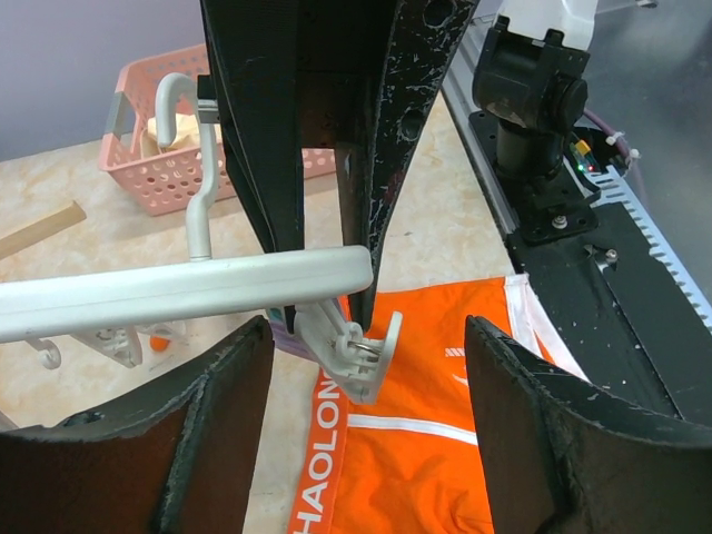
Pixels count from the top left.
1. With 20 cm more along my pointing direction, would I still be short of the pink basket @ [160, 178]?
Yep.
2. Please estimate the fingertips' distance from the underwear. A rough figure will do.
23 cm.
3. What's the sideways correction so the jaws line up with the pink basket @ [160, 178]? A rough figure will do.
Left by 22 cm.
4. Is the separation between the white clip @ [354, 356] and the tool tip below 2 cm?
Yep.
